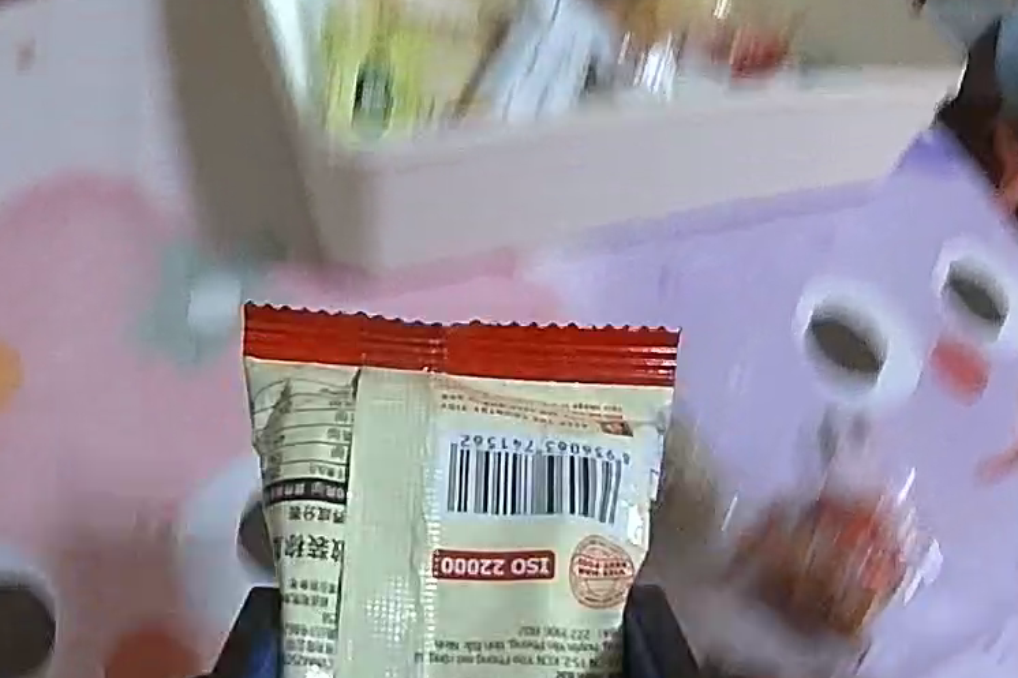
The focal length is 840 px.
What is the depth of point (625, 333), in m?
0.13
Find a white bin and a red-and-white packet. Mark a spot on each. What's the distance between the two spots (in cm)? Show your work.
White bin: pixel (474, 186), depth: about 29.5 cm
Red-and-white packet: pixel (459, 482), depth: about 11.8 cm
Difference in the image plane: about 8.9 cm
Depth difference = 29.5 - 11.8 = 17.7 cm
Distance = sqrt(difference in the image plane^2 + depth difference^2) = sqrt(8.9^2 + 17.7^2) = 19.8 cm
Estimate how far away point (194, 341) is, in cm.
31.7
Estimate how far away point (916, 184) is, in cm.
40.2
